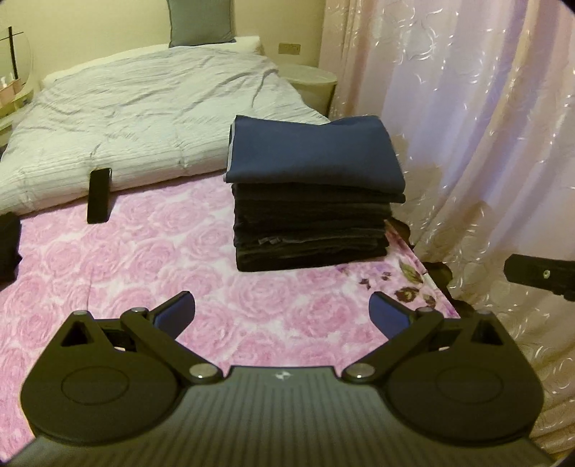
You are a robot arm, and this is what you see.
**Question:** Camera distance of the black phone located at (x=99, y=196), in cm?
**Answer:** roughly 62 centimeters

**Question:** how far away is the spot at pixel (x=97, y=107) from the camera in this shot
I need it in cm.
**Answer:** roughly 82 centimeters

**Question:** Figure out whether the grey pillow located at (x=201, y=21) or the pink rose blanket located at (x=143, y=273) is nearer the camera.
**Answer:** the pink rose blanket

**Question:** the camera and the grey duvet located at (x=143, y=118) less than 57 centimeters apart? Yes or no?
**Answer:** no

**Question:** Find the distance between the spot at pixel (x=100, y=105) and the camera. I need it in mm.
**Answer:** roughly 824 millimeters

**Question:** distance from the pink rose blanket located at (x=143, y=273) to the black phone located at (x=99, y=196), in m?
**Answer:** roughly 0.28 meters

